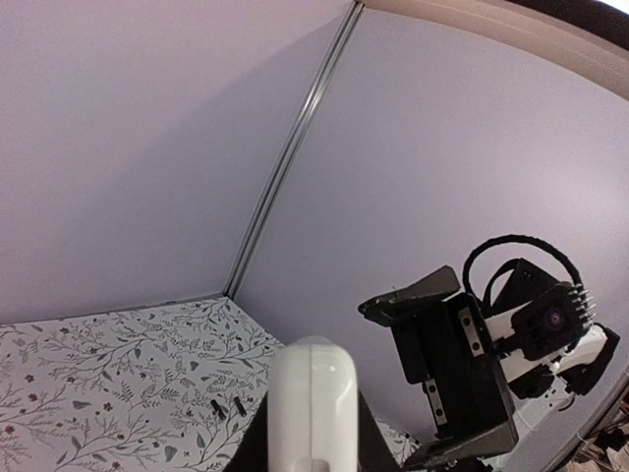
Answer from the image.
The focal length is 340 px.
the surface at (334, 36) depth:
820 mm.
depth order the surface at (153, 437) vs the surface at (371, 211) - farther:
The surface at (371, 211).
spatial distance the surface at (241, 313) to the surface at (371, 211):
443 mm.
camera range to the surface at (434, 387):
220 mm.
Distance (the surface at (334, 36), the surface at (96, 442)):
1034 mm.
farther one between the surface at (96, 442) and the surface at (241, 313):
The surface at (241, 313).
